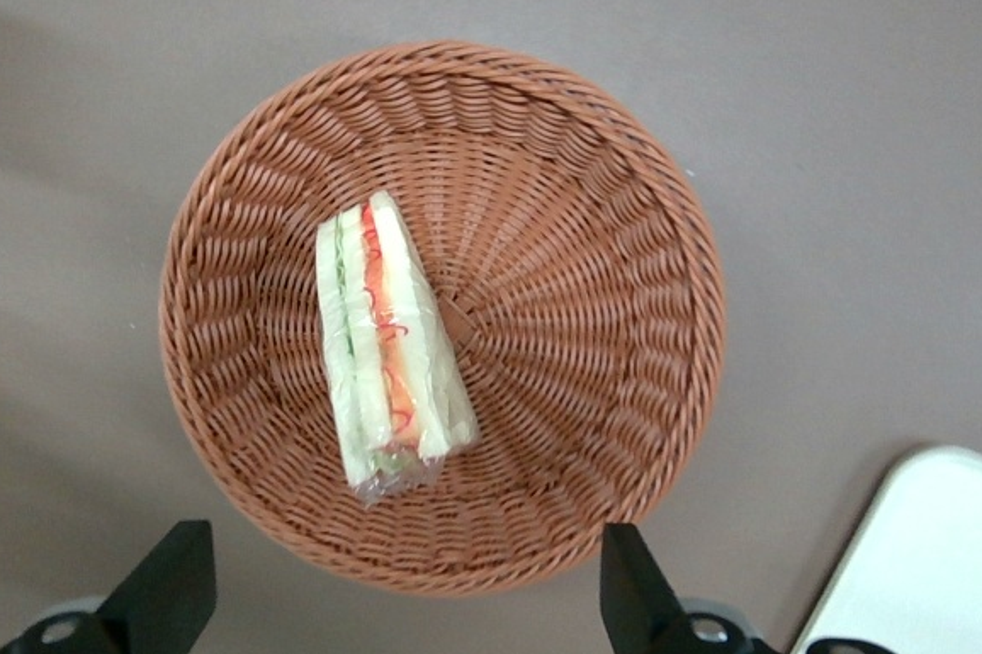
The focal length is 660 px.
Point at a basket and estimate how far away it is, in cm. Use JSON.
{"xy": [593, 330], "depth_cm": 37.7}
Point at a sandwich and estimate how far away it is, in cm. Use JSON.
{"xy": [386, 343], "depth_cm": 29.9}
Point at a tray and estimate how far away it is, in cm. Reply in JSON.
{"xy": [935, 585], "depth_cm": 41.8}
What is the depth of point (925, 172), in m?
0.369
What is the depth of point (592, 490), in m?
0.373
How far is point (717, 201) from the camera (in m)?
0.376
